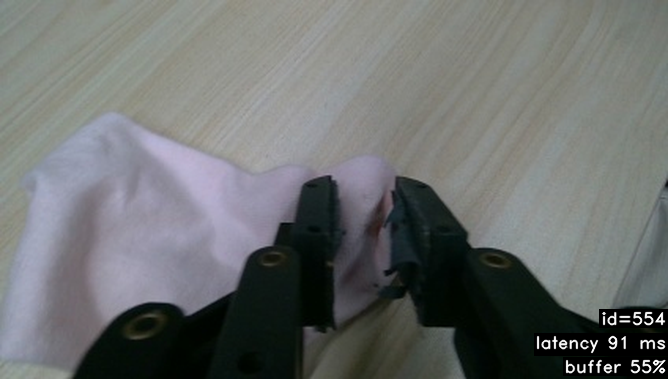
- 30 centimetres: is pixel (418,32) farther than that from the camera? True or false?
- False.
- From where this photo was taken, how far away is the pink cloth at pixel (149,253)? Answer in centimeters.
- Approximately 10.1 centimetres.
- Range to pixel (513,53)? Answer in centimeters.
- Approximately 14.0 centimetres.
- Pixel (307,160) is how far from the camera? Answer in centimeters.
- Approximately 12.8 centimetres.
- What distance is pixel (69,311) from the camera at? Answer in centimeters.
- Approximately 9.4 centimetres.
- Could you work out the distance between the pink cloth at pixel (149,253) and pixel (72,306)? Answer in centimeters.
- Approximately 2.3 centimetres.
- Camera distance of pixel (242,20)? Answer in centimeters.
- Approximately 15.8 centimetres.
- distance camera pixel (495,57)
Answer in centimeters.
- Approximately 13.9 centimetres.
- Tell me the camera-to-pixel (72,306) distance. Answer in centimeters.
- Approximately 9.4 centimetres.
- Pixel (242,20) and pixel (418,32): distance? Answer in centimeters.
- Approximately 8.1 centimetres.
